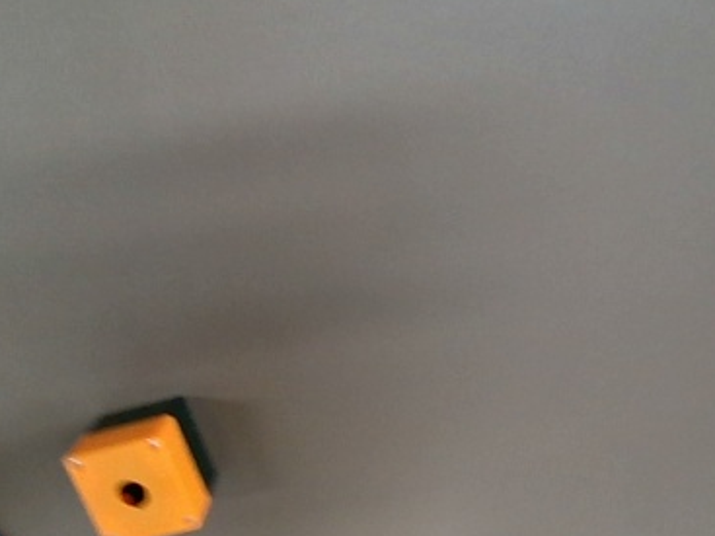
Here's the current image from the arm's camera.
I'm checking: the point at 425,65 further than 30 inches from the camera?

no

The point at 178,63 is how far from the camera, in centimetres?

That's 50.4 centimetres.

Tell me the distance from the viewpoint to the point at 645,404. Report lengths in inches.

Looks like 22.0 inches.

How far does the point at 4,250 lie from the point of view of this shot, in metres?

Its depth is about 0.551 metres.

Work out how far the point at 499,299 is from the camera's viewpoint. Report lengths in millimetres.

539 millimetres, roughly.

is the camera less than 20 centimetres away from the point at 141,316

no

